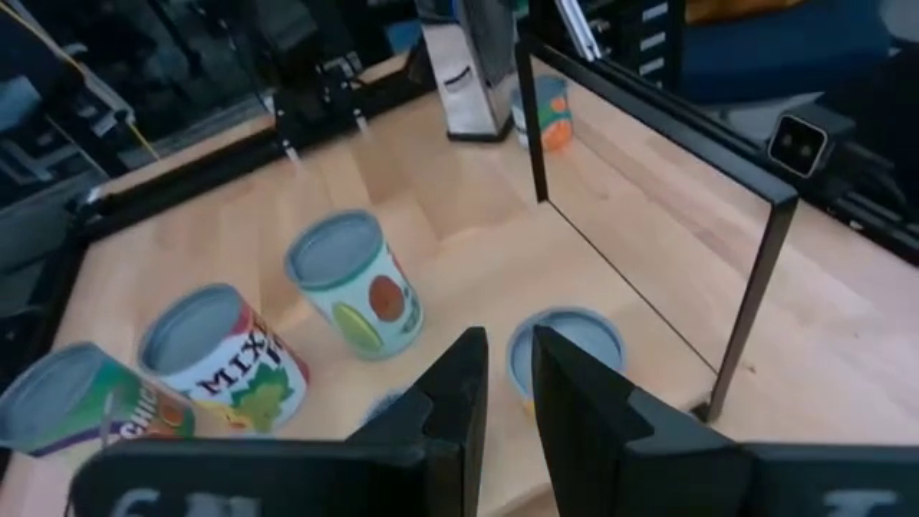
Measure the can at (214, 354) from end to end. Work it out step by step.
Physical size ≈ 10.1 cm
Endpoints: (169, 309), (282, 423)
Apparent size = √((282 − 169)² + (423 − 309)²) = 161 px
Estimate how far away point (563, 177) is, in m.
0.481
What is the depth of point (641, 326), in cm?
29.1
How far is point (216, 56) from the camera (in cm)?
296.8
